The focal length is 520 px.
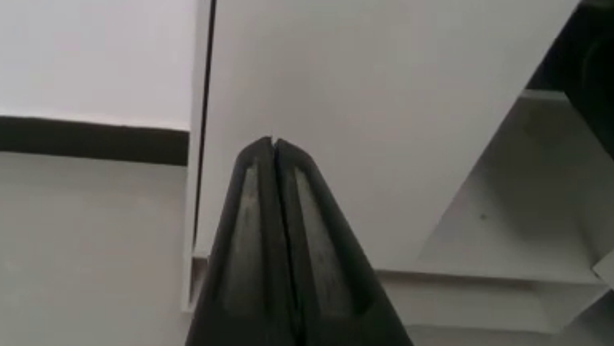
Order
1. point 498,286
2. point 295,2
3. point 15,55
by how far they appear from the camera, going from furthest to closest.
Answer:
point 498,286, point 15,55, point 295,2

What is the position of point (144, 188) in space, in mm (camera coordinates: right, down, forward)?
(-203, 20, 620)

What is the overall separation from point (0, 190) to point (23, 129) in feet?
0.259

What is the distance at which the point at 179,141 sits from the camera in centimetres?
63.1

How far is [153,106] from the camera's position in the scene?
1.968 feet

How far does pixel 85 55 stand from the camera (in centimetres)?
54.6

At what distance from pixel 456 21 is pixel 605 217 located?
0.348m

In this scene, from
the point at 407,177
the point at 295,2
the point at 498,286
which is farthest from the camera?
the point at 498,286

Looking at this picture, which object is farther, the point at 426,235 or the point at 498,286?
the point at 498,286

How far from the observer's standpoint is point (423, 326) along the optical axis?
615 mm

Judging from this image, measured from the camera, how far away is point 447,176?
41.2 cm

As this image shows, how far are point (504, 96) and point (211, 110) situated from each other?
0.192 metres

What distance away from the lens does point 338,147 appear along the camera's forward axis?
384 mm

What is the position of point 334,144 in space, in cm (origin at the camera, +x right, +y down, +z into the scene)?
(1.7, -2.1, 38.1)

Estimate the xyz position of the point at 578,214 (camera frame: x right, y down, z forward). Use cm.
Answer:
(28.1, 4.4, 58.8)

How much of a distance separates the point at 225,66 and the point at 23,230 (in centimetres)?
38.5

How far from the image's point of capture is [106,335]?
505 mm

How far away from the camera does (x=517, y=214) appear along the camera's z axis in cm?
58.0

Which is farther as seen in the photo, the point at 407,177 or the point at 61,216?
the point at 61,216

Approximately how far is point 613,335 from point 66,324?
2.085 feet

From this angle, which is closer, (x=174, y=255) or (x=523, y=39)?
(x=523, y=39)

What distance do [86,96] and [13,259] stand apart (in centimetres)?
20.4

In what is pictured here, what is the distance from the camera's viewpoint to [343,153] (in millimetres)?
388
